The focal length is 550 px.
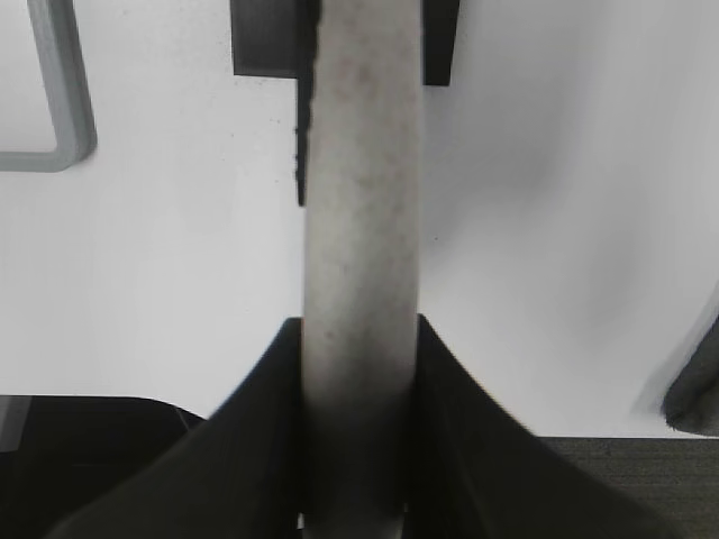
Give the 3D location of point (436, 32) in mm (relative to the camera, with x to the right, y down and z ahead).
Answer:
(26, -76, 195)

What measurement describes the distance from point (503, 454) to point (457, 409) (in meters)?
0.012

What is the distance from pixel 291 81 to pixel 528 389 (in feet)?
0.642

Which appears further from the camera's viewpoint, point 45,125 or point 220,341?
point 220,341

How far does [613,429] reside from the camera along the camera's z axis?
0.308 metres

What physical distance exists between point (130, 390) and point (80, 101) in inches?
5.78

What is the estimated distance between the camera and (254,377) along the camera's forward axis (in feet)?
0.312

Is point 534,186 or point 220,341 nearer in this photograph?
point 534,186

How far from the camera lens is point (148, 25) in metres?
0.193

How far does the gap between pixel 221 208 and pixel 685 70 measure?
18.8 cm

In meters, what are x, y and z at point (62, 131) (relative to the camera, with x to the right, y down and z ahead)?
(-0.109, -0.043, 0.203)

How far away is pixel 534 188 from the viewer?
0.231 metres

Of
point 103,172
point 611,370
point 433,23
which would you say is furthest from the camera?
point 611,370

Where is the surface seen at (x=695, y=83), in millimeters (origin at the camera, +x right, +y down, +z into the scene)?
(128, -63, 212)

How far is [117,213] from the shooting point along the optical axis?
0.748ft

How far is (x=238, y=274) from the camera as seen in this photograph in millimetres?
246

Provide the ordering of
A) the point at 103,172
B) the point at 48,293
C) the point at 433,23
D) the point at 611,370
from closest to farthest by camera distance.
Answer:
the point at 433,23 < the point at 103,172 < the point at 48,293 < the point at 611,370

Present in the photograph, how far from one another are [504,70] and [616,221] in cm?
8.7

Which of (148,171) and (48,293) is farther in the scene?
(48,293)

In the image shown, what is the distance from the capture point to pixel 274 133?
0.703 feet

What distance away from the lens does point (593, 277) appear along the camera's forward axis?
0.256 metres

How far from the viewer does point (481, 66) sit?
20.6 cm

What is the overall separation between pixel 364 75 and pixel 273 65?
0.130m
